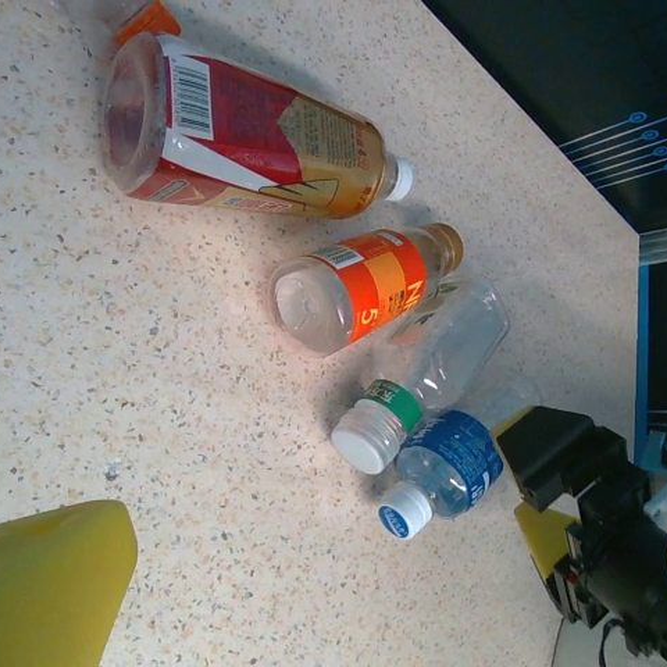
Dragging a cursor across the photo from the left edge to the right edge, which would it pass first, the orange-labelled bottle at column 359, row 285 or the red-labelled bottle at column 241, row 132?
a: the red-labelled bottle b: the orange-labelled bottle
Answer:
a: the red-labelled bottle
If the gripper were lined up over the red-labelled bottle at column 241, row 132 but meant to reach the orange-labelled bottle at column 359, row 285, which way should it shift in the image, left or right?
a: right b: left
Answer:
a: right
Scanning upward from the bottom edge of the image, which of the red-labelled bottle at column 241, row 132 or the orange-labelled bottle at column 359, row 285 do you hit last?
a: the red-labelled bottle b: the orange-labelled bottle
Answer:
a: the red-labelled bottle
